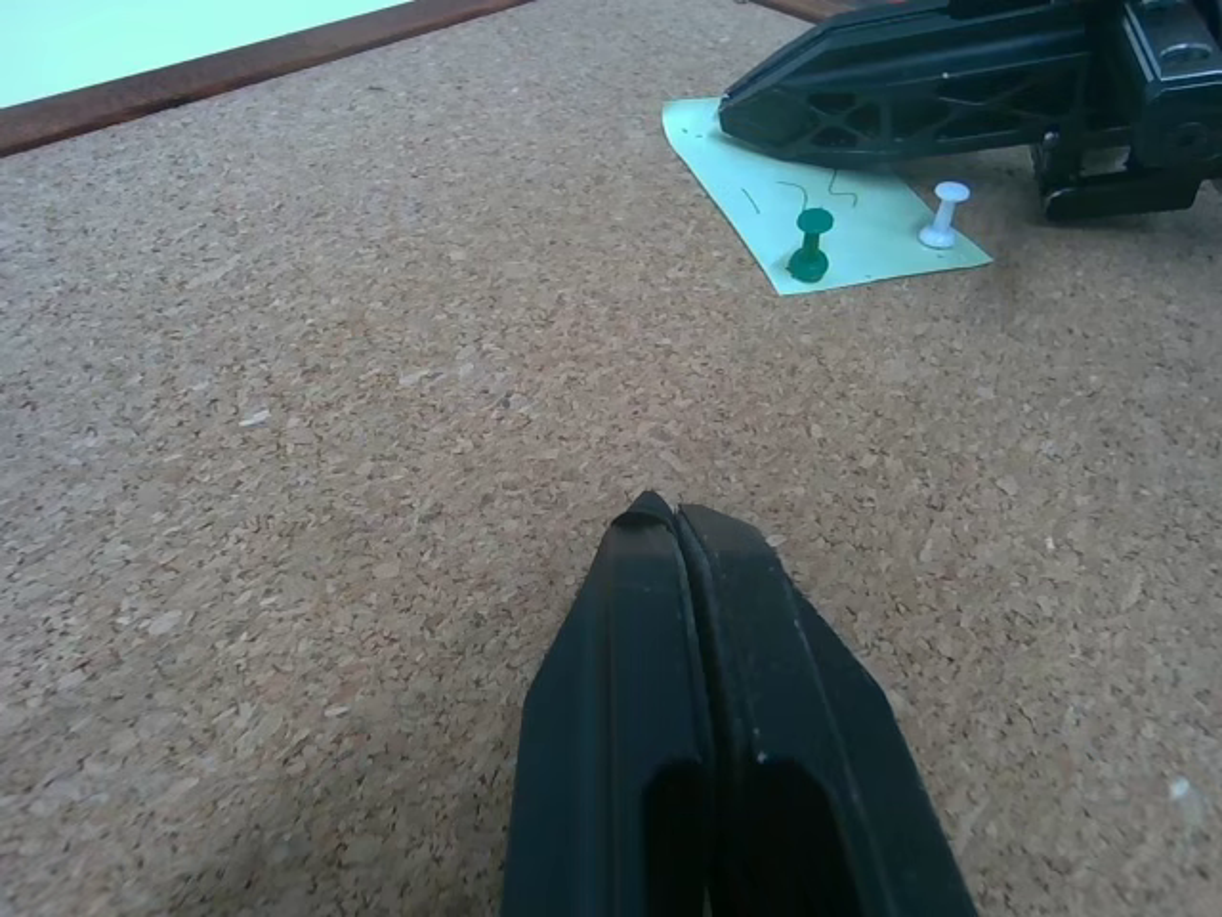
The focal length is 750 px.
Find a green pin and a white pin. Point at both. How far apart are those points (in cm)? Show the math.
Green pin: pixel (808, 262), depth ≈ 15.0 cm
White pin: pixel (940, 234), depth ≈ 16.2 cm
Offset across the image ≈ 3.3 cm
Depth offset = 16.2 - 15.0 = 1.2 cm
Straight-line distance = √(offset across the image² + depth offset²) = √(3.3² + 1.2²) = 3.5 cm
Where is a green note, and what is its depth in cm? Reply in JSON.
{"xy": [760, 191], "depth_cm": 17.2}
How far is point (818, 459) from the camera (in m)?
0.119
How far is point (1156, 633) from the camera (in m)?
0.102
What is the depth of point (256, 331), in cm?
13.1
